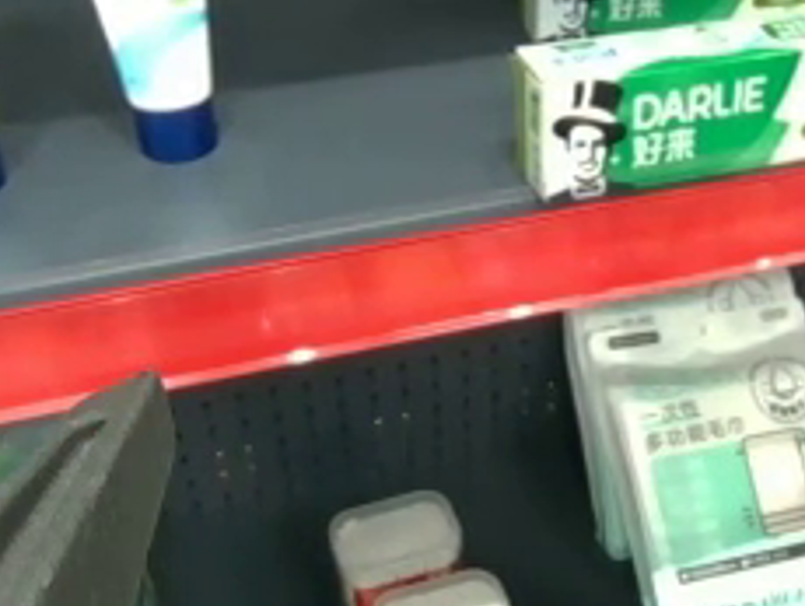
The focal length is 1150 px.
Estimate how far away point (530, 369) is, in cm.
87.5
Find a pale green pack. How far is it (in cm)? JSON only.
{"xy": [761, 565], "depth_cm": 81.6}
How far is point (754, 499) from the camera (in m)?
0.822
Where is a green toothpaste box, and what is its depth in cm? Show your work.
Pixel: (652, 110)
Endpoints: (768, 22), (787, 164)
Size in the image = √((787 − 768)² + (164 − 22)²) = 143 px
Physical size ≈ 5.8 cm
Distance = focal length × physical size / size in the image = 1150 × 5.8 / 143 = 46.6 cm
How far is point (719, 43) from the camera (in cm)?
45.6
